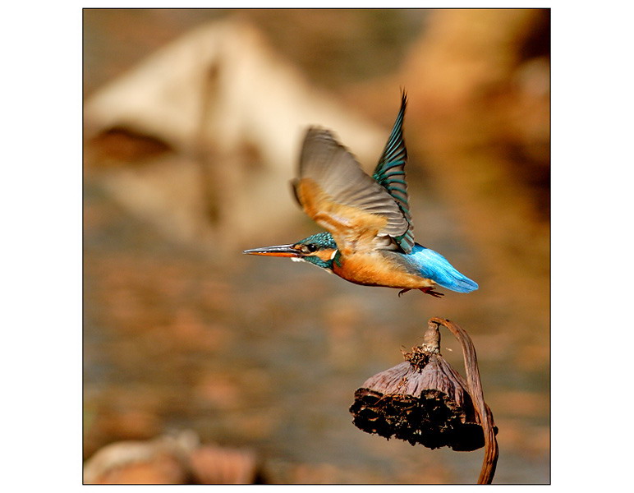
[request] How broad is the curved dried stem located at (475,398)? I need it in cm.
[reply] 0.8 centimeters
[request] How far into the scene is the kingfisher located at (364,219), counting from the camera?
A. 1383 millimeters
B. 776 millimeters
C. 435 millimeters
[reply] B
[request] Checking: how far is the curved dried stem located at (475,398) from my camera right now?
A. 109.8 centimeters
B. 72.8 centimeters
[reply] B
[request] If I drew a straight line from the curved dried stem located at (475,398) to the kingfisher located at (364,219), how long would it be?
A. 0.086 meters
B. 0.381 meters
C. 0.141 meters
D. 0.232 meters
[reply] C
